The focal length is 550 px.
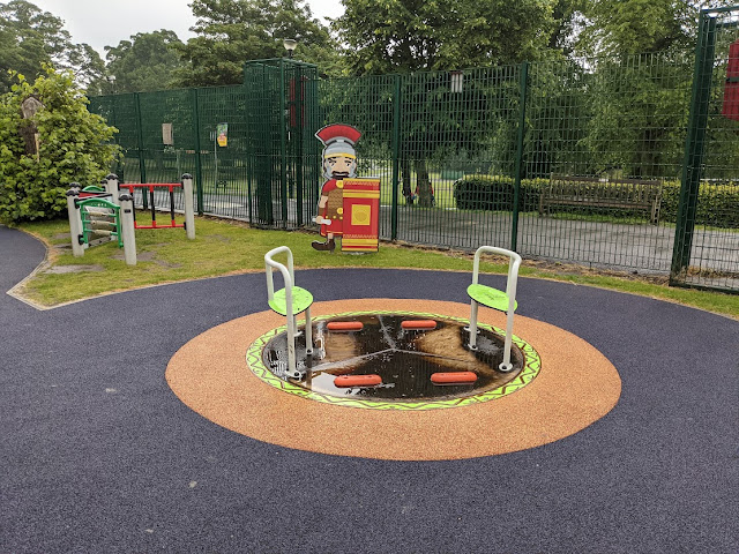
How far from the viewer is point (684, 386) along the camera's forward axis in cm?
445

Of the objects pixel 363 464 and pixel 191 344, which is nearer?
pixel 363 464

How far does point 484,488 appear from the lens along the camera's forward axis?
9.96ft

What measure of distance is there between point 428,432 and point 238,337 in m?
2.61

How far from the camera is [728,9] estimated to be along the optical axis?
22.1ft

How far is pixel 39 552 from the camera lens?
8.31 feet

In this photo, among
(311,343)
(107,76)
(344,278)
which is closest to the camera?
(311,343)

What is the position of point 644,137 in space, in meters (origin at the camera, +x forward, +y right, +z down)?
(8.16, 4.06, -2.05)

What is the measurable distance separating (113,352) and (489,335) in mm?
3630

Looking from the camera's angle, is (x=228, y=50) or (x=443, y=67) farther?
(x=228, y=50)

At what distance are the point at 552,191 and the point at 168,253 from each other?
7554 mm

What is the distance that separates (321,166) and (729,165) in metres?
6.84

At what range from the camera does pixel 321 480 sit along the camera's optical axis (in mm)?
3104

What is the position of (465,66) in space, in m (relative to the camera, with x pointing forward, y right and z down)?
(16.72, 2.91, -6.36)

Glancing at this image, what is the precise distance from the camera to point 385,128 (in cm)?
1062

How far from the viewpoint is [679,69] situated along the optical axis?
24.8 feet

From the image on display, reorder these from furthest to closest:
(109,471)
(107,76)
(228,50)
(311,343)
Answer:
1. (107,76)
2. (228,50)
3. (311,343)
4. (109,471)

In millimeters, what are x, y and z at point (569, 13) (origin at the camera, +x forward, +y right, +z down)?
(28969, 10482, -13805)

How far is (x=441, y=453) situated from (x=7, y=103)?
1486 centimetres

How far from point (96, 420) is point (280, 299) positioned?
1649 millimetres

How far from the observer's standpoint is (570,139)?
849 cm

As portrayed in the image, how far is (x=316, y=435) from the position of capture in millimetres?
3619

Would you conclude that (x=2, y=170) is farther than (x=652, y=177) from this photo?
Yes
